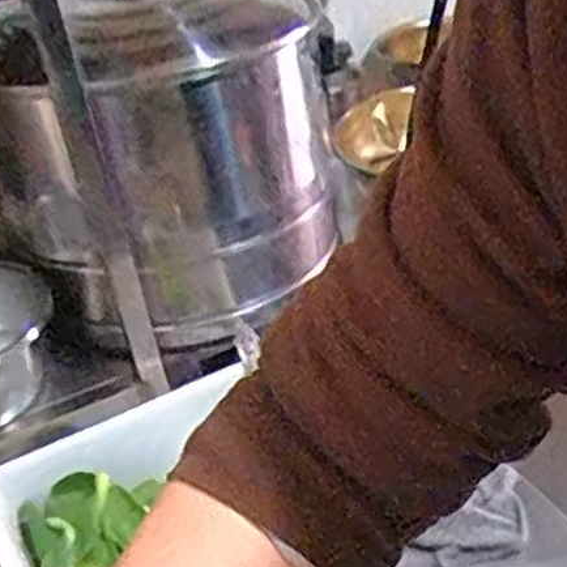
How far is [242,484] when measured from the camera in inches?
14.14

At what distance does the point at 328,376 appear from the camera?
0.363 m

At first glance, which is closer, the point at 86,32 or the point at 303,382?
the point at 303,382

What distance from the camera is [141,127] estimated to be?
35.04 inches

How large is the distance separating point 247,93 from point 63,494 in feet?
1.391

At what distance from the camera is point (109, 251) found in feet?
3.097

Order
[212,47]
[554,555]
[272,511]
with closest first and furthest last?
[272,511], [554,555], [212,47]

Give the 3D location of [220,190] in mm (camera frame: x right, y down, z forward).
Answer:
(-62, -91, 902)

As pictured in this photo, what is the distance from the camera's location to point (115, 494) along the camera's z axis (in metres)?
0.834

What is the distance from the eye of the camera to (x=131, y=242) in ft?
3.113

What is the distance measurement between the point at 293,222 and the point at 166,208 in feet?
0.448

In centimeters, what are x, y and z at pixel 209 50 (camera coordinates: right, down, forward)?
(-6.7, -21.5, 86.2)

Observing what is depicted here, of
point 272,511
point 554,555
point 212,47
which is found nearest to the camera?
point 272,511

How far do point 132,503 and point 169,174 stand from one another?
0.343m

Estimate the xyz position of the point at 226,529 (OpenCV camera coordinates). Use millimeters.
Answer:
(-23, 98, 350)

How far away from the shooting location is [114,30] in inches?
32.80

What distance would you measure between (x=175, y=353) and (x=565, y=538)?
1.435 feet

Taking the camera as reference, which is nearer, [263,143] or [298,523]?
[298,523]

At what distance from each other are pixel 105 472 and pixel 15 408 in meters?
0.110

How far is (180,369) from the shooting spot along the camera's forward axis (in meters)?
0.963

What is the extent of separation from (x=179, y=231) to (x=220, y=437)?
2.056 feet

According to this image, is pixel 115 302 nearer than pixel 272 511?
No

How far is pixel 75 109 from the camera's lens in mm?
773
